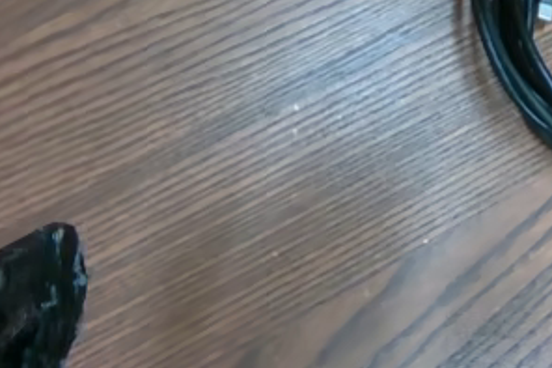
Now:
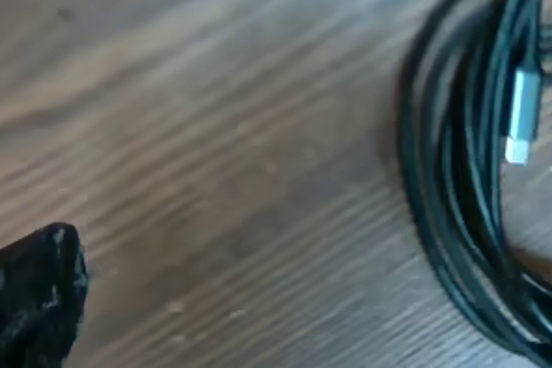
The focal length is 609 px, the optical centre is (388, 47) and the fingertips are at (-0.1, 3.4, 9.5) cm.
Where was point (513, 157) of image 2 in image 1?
[543, 15]
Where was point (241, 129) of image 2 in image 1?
out of view
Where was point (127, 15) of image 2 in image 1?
out of view
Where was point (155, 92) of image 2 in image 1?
out of view
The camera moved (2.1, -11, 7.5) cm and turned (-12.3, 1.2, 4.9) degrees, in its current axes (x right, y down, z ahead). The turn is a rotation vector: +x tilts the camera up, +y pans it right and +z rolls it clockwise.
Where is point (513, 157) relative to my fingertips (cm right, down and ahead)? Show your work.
Match in image 1: (543, 15)
Lens distortion: small
With the camera's turn undone = (543, 15) rotated by (12.3, -1.2, -4.9) degrees = (526, -132)
Disparity in y = -132 - 157 = -289 px
Pixels from centre = -132 - 47 = -179 px
Depth = (focal length * move down - pixels from centre * move ahead) / disparity = (609 * (-11) - (-179) * 7.5) / (-289) = (-6699 - (-1342.5)) / (-289) = -5356.5 / (-289) = 18.5 cm
Right of the camera = (x - centre x) * depth / focal length = (513 - 388) * 18.5 / 609 = 3.8 cm
Down from the camera = (y - centre y) * depth / focal length = (157 - 47) * 18.5 / 609 = 3.3 cm
From the fingertips = (right, down, depth) - fingertips = (3.8, 3.3, 18.5) - (-0.1, 3.4, 9.5) = (3.9, -0.1, 9.0) cm
Would the fingertips close on that exact spot? no
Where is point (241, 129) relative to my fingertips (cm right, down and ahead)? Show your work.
Match in image 1: out of view, so can't triangulate
Depth by eye ~ 19.3 cm
Right of the camera = (x - centre x) * depth / focal length = (241 - 388) * 19.3 / 609 = -4.7 cm
Down from the camera = (y - centre y) * depth / focal length = (129 - 47) * 19.3 / 609 = 2.6 cm
From the fingertips = (right, down, depth) - fingertips = (-4.7, 2.6, 19.3) - (-0.1, 3.4, 9.5) = (-4.6, -0.8, 9.8) cm
Would the fingertips close on that exact spot? no
